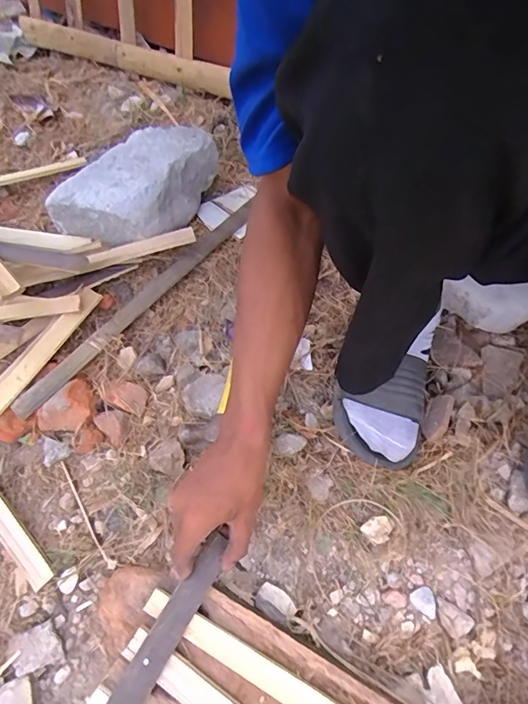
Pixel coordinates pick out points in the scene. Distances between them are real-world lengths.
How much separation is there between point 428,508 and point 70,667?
0.405 m

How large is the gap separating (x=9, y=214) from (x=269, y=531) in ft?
2.230

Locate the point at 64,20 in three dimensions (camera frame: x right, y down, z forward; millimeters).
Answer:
(-480, -798, 1056)

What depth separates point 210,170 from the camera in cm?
70.0

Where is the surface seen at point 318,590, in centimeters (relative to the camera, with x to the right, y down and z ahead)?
(5.7, 24.9, 45.7)

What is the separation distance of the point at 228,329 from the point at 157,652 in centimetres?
37.8

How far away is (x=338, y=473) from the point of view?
1.680 feet

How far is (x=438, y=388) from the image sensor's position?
568mm

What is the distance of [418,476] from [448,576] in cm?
10.3

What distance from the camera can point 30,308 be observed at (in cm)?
59.3

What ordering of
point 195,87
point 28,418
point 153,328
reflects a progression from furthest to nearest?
point 195,87 > point 153,328 > point 28,418

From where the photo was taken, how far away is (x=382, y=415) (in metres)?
0.508

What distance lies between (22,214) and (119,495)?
0.529 metres

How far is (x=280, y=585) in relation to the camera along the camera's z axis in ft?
1.526

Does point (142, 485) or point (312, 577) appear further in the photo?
point (142, 485)

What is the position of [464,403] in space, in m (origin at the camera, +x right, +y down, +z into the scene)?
(0.248, 0.063, 0.543)

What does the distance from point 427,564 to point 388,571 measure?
44mm

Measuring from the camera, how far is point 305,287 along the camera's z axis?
412 mm

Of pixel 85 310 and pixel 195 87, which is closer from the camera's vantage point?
pixel 85 310

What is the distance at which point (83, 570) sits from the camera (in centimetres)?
47.0

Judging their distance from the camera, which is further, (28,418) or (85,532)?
(28,418)

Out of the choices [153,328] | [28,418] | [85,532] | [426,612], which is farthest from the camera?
[153,328]

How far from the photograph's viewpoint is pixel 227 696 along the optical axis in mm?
379
